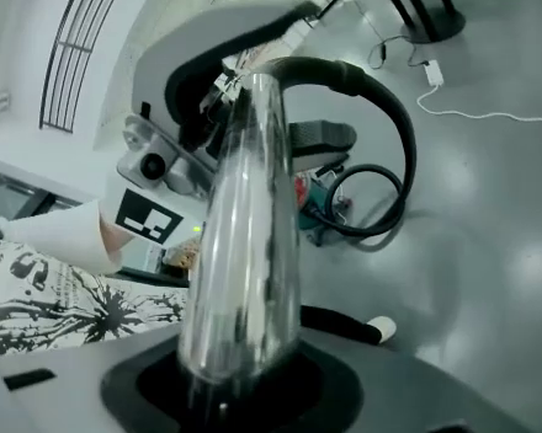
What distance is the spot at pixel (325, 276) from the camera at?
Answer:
115.9 centimetres or so.
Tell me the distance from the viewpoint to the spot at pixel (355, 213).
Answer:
Around 113.4 centimetres.
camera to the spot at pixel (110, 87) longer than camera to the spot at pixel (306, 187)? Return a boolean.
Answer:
true
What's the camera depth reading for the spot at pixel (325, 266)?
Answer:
118.2 centimetres.
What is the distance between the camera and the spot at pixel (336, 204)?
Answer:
119.5 centimetres from the camera.
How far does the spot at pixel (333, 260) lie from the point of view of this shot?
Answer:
115.6 centimetres.
